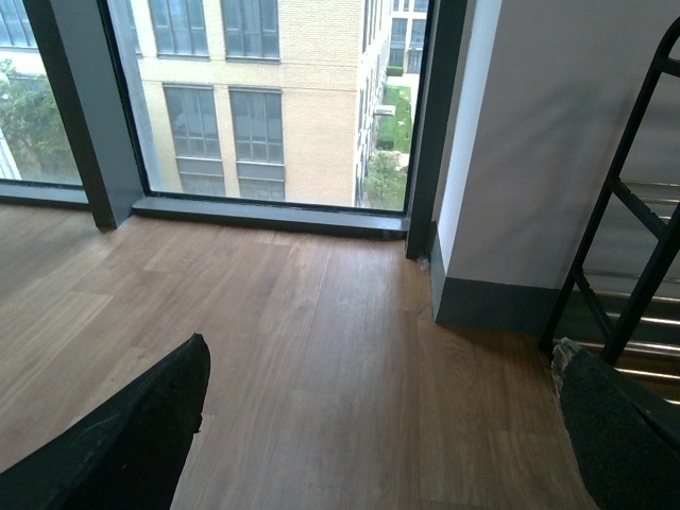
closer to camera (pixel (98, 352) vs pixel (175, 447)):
Pixel (175, 447).
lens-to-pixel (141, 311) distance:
880 mm.
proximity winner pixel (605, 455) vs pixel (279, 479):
Pixel (605, 455).
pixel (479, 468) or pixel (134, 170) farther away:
Pixel (134, 170).
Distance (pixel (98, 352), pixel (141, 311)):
122 mm.
